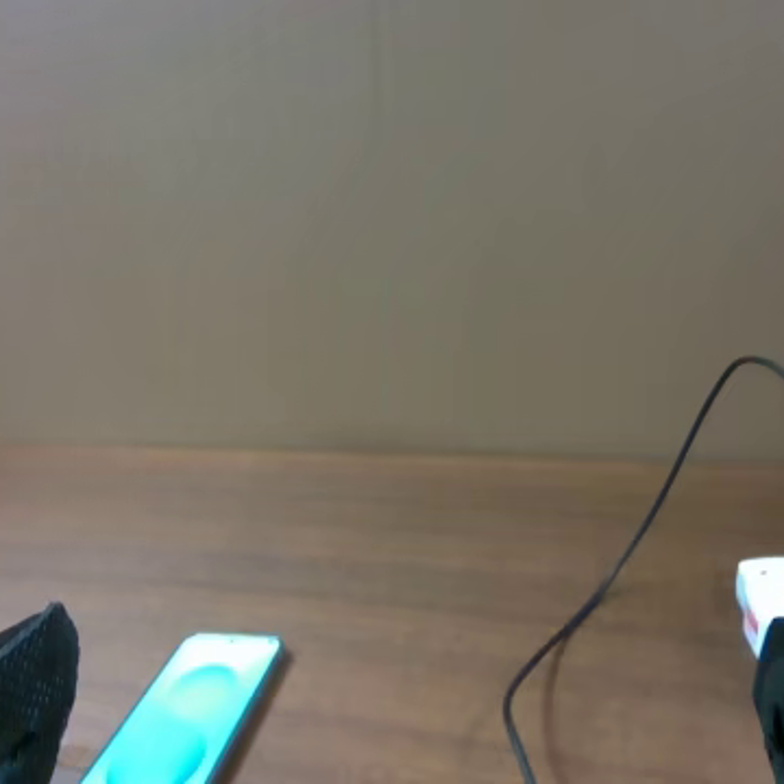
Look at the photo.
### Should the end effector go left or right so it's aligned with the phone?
Left

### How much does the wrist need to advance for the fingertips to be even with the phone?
About 18.8 cm

